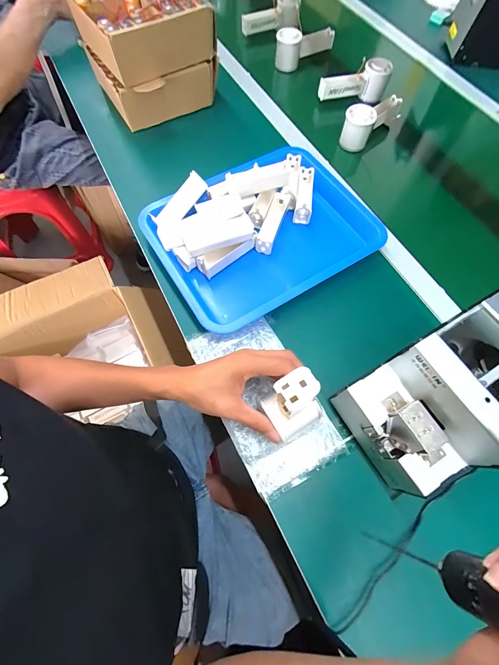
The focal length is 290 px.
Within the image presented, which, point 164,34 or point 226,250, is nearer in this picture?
point 226,250

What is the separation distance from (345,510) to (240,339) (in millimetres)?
250

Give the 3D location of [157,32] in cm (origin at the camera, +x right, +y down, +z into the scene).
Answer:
(-15.4, -50.1, 48.8)

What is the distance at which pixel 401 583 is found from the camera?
30.6cm

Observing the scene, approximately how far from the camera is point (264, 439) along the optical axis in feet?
1.19

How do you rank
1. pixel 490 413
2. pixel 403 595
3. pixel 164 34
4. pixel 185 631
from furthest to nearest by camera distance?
pixel 164 34
pixel 185 631
pixel 403 595
pixel 490 413

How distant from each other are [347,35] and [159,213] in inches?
40.78

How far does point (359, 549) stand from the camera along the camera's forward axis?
0.33m

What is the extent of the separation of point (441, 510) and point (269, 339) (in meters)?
0.29

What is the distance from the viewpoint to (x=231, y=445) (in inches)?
40.49

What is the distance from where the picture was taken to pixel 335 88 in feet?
2.13

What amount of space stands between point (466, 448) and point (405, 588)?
160 mm

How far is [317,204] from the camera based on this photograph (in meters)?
0.50

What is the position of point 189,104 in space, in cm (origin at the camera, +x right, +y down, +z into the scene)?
(-12.5, -47.4, 60.5)

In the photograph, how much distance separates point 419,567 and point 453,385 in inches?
8.20

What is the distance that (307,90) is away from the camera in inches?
32.16

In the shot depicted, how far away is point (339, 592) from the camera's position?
31.4 cm

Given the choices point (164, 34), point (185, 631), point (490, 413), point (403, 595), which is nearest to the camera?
point (490, 413)

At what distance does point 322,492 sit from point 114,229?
1343mm

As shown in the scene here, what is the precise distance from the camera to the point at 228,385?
1.046 ft

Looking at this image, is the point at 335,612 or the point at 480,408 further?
the point at 335,612

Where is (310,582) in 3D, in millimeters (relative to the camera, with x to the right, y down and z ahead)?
(68, 275, 321)

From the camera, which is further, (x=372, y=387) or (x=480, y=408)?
(x=372, y=387)
